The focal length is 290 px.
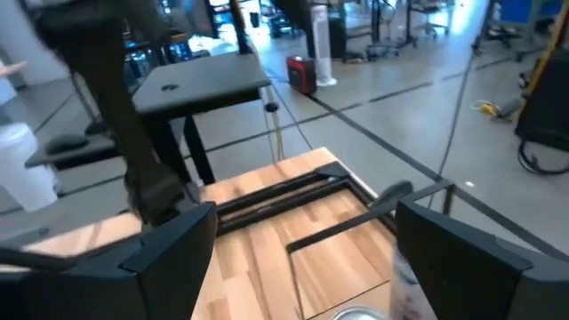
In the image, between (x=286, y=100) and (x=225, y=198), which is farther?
(x=286, y=100)

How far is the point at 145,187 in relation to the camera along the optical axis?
0.454m

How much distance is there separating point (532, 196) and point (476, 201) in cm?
29.1

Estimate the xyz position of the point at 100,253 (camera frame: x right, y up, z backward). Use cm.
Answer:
(-35.6, -18.0, -55.9)

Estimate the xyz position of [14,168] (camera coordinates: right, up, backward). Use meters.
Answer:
(-1.940, -0.050, -2.071)

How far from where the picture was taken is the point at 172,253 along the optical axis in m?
0.073

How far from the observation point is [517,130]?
6.490 ft

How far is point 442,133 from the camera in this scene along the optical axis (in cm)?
231.2

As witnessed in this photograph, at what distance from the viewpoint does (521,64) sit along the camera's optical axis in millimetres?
3270

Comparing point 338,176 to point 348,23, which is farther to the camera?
point 348,23

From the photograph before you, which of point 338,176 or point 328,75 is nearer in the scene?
point 338,176

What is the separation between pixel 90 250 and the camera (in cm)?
57.9

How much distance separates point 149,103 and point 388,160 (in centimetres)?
170.1

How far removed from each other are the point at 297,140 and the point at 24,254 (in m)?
2.197

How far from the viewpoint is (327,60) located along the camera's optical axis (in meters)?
3.471

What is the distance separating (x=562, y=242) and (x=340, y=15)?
3652 millimetres

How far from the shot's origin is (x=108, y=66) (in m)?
0.353
